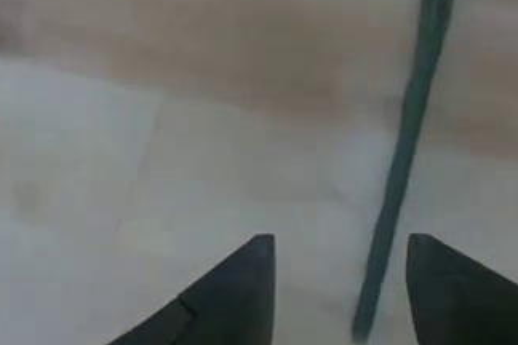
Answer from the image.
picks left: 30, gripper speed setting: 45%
is the thin green stem at (x=410, y=147) on the gripper's right side
Return JSON.
=> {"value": true}
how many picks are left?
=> There are 30 picks left.
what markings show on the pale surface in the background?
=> blurry brownish bands and patches
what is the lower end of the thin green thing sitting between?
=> the two gripper fingers
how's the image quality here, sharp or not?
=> soft and a bit blurry
How much approach distance remains between the fingertips and the thin green stem at (x=410, y=147)? Answer in millimetres. Return JSON.
=> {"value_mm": 31}
